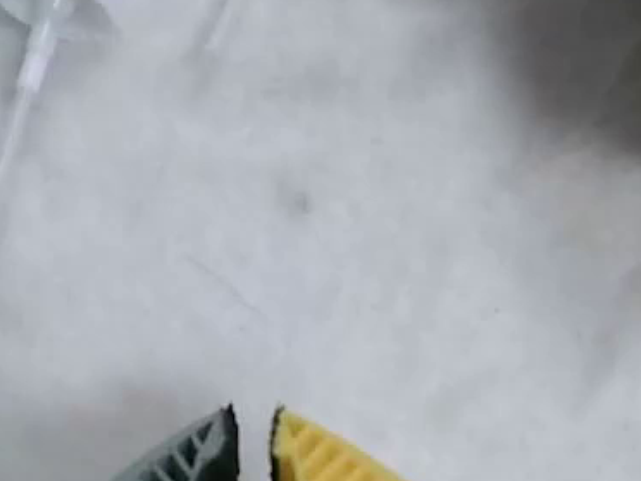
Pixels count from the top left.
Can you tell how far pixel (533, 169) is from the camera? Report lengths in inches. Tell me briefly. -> The distance from the camera to pixel (533, 169) is 6.1 in.
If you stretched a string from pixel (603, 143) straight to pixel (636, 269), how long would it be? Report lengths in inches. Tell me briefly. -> The real-world distance between pixel (603, 143) and pixel (636, 269) is approximately 1.0 in.
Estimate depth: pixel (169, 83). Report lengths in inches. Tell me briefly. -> In camera coordinates, pixel (169, 83) has a depth of 6.4 in.
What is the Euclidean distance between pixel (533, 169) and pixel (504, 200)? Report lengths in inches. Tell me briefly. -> The distance separating pixel (533, 169) and pixel (504, 200) is roughly 0.3 in.
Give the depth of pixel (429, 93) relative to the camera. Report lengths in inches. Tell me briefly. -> The z-distance from the camera to pixel (429, 93) is 6.3 in.
